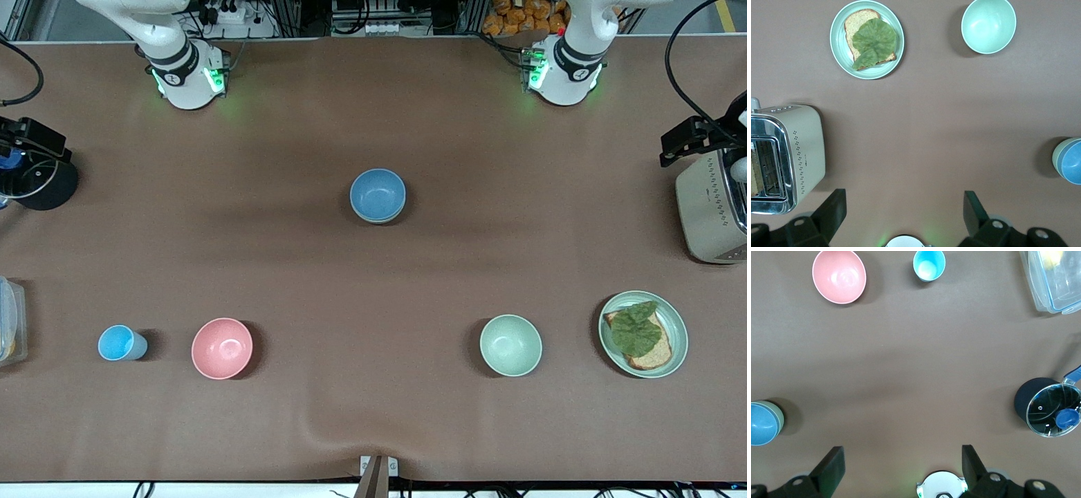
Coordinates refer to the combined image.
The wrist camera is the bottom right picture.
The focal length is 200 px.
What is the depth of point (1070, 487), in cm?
75.2
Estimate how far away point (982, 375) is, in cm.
62.9
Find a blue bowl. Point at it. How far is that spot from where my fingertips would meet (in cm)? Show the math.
Where the fingertips would meet: pixel (903, 447), depth ≈ 16.4 cm
Blue bowl: pixel (761, 424), depth ≈ 62.4 cm
Ahead = object depth - fingertip depth = 62.4 - 16.4 = 46.0 cm
Right of the fingertips ≈ -48.1 cm
Down from the fingertips ≈ 9.5 cm
Straight-line distance = sqrt(ahead^2 + right^2 + down^2) = sqrt(46.0^2 + (-48.1)^2 + 9.5^2) = 67.2 cm
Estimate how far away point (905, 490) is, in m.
0.75
